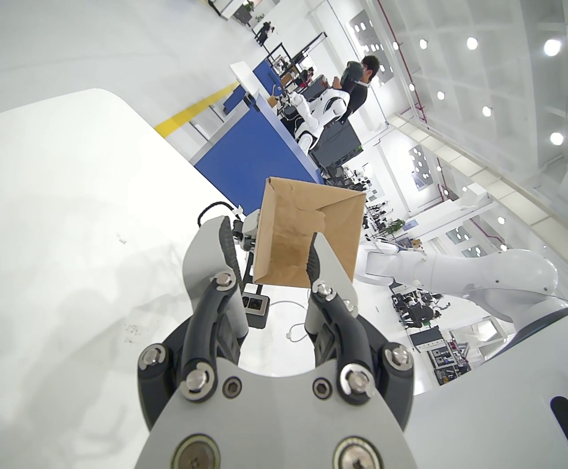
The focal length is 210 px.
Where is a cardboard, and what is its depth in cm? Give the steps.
Location: (296, 209)
Opposite edges: (300, 287), (316, 184)
Size in pixels = sqrt((316 - 300)**2 + (287 - 184)**2) = 104 px
True size ~ 8.0 cm
Depth = focal length * true size / size in pixels = 210 * 8.0 / 104 = 16.2 cm
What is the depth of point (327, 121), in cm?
205.2
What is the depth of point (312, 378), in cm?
6.1
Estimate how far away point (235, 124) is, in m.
0.943
